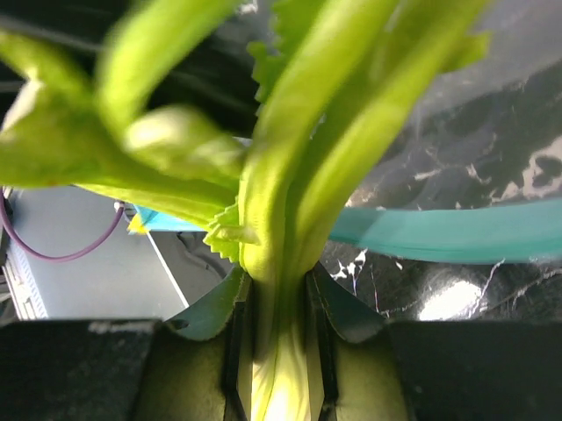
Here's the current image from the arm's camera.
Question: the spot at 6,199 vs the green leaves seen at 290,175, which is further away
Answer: the spot at 6,199

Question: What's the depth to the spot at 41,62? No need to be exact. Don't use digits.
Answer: seventy-six millimetres

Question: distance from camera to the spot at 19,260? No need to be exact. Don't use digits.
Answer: six hundred eighty-two millimetres

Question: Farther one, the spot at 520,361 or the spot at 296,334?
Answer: the spot at 296,334

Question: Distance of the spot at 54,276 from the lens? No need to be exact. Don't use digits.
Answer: five hundred ninety-five millimetres

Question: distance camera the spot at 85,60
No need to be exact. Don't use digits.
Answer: seventy-nine millimetres

